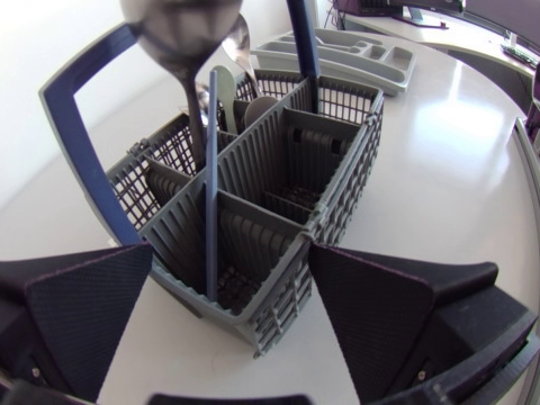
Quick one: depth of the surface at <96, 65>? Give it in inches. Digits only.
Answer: 2.6
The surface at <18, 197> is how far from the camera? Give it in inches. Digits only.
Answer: 14.0
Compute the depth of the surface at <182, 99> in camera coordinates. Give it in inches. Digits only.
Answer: 20.0
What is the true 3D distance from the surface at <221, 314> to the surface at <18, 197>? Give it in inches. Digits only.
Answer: 22.9
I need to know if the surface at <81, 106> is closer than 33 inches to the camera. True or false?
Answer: True.
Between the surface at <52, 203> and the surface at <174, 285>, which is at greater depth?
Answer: surface at <52, 203>
